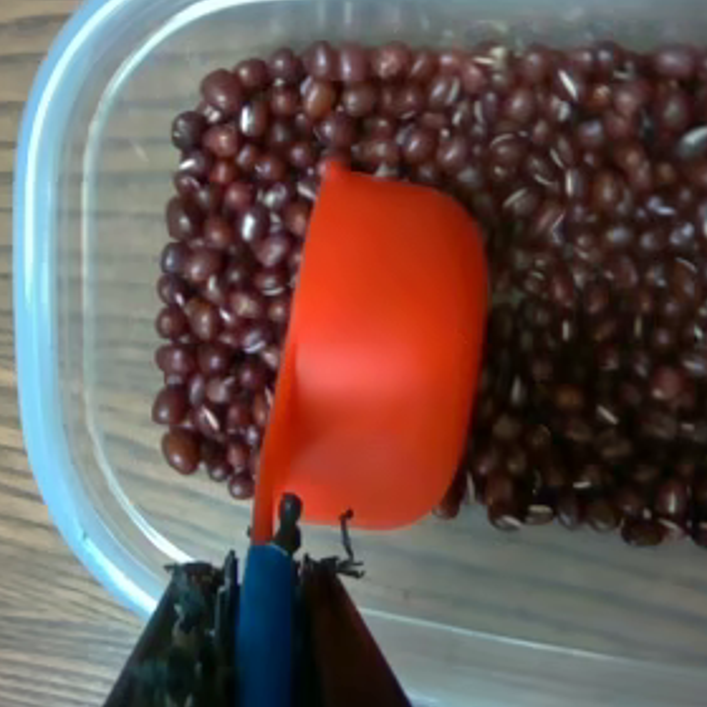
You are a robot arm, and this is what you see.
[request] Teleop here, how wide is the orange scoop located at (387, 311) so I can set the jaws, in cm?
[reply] 3.0 centimeters.
